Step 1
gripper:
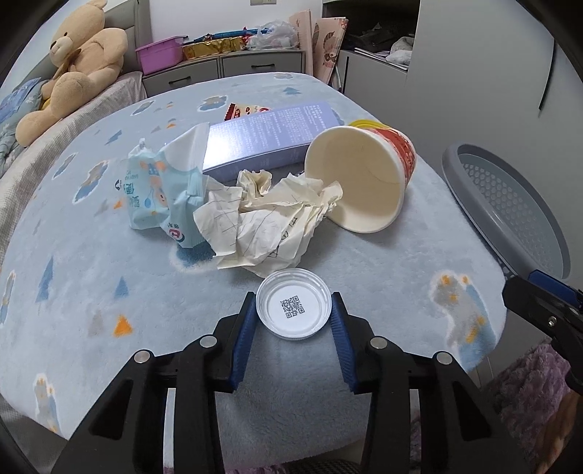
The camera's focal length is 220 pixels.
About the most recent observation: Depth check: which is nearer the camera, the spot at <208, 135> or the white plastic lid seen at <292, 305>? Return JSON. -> {"result": "spot at <208, 135>"}
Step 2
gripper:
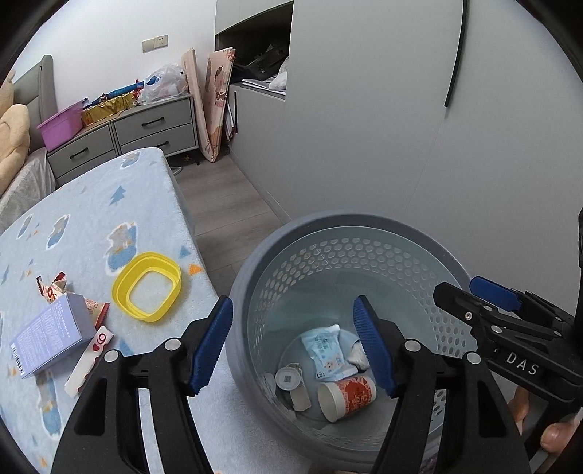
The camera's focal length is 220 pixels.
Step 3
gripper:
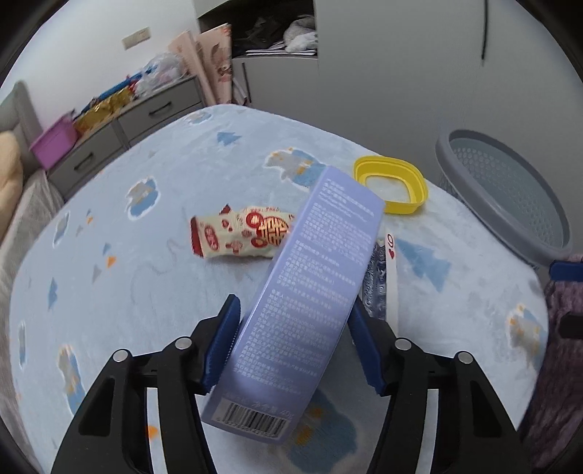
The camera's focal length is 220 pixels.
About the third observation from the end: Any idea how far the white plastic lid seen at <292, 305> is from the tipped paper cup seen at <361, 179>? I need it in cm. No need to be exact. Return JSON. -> {"result_cm": 9}
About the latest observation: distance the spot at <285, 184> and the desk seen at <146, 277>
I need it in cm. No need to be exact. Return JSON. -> {"result_cm": 16}
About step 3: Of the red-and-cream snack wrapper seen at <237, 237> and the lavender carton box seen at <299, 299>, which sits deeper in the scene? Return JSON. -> {"result": "red-and-cream snack wrapper"}
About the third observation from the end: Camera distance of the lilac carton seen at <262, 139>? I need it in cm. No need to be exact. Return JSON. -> {"result_cm": 16}
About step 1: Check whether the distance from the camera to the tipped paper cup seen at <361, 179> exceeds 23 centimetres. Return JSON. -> {"result": false}
